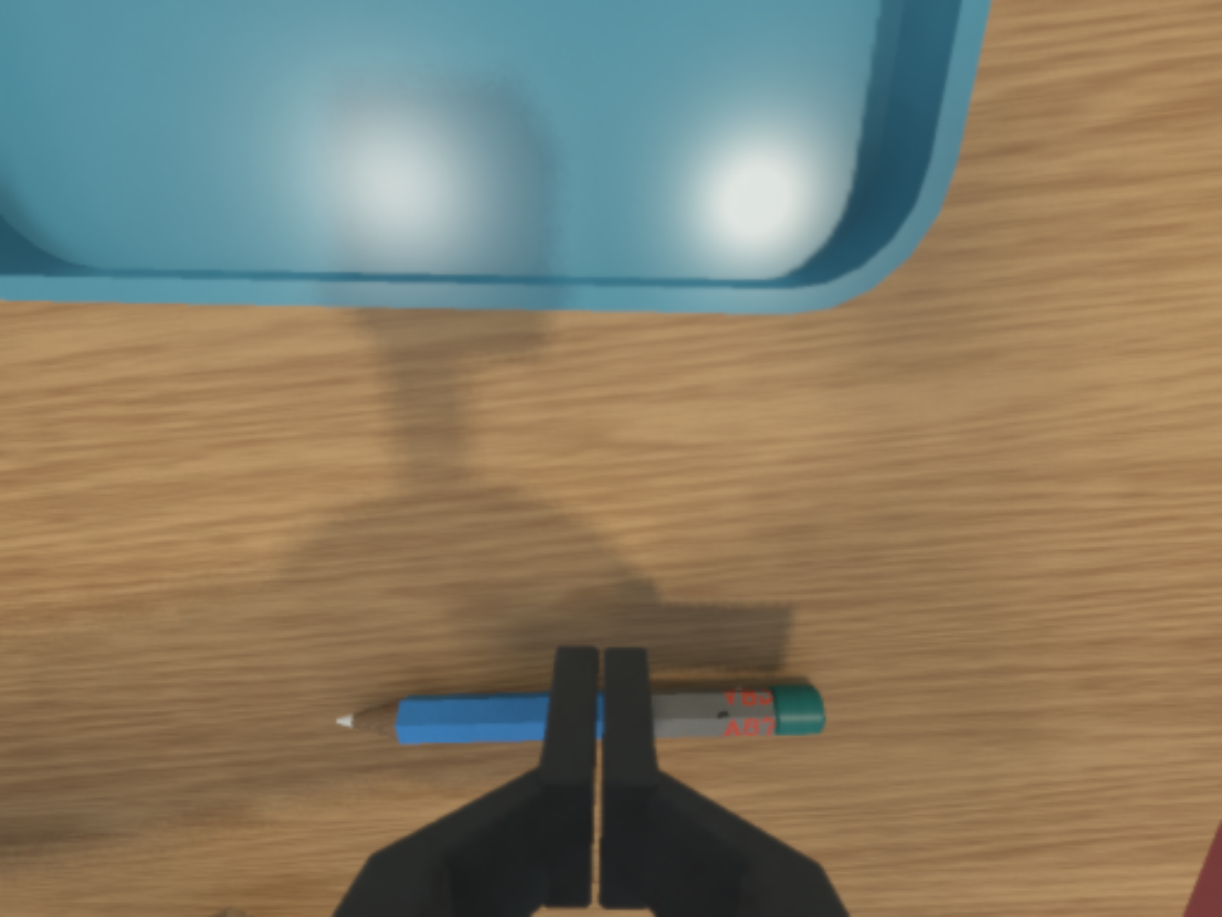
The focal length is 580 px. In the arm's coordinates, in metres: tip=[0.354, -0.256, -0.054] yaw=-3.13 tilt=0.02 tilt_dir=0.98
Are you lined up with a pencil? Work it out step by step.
Pencil: at (528, 715)
Going straight down, the gripper lands at: (604, 603)
Offset right in the image ≈ -0.016 m
Offset up in the image ≈ -0.024 m
Image right, in the arm's axes = (cos(yaw), sin(yaw)) = (cos(-3.13), sin(-3.13)) = (-1.000, -0.012)
Image up, in the arm's axes = (-sin(yaw), cos(yaw)) = (0.012, -1.000)
Move = offset right × image right + offset up × image up = -0.016 × (-1.000, -0.012) + (-0.024) × (0.012, -1.000) = (0.016, 0.024) m
Goal = tip + move = (0.354, -0.256) + (0.016, 0.024) = (0.370, -0.232) m
Length of the move = √(0.016² + 0.024²) = 0.029 m
Lined up (within 0.02 m)? 0.029 ≥ 0.02, so no
